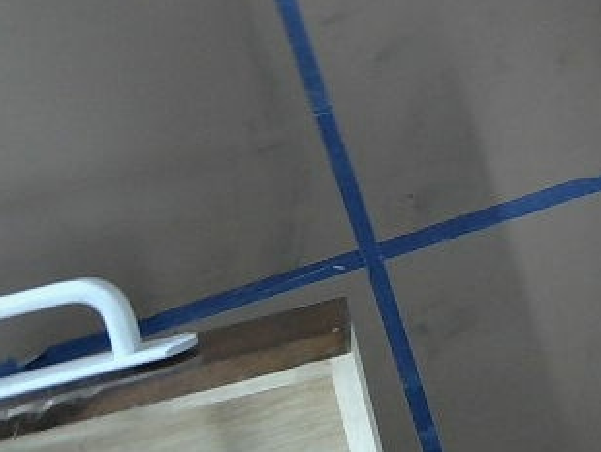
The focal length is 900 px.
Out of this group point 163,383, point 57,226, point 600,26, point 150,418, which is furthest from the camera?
point 57,226

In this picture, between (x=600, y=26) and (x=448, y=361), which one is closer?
(x=600, y=26)

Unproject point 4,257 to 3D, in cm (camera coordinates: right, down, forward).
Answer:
(-14.8, 1.5, 47.4)

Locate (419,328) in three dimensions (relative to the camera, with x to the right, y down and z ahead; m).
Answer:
(0.063, 0.055, 0.475)

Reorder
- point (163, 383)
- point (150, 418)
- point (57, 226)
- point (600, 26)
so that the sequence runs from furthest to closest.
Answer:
point (57, 226) → point (600, 26) → point (150, 418) → point (163, 383)

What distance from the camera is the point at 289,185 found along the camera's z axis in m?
0.46

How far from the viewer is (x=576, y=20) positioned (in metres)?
0.44

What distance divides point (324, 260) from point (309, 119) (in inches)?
2.91

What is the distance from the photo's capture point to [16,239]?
1.550 ft

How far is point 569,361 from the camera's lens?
1.563 ft

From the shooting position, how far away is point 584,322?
0.47 m

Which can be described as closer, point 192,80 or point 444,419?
point 192,80

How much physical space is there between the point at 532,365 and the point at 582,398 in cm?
3.5

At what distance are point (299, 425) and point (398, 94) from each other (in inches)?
6.99

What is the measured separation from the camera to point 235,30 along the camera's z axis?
448 mm

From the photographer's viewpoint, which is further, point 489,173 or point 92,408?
point 489,173

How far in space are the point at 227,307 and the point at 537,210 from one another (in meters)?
0.17

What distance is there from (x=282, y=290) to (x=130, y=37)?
0.485 ft

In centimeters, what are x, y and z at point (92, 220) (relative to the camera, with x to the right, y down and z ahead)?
(-10.4, -0.3, 46.9)

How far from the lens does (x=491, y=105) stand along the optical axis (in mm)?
451

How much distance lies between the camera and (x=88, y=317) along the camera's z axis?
47.9cm

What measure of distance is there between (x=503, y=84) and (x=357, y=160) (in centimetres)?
8.4

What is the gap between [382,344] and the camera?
47.7cm
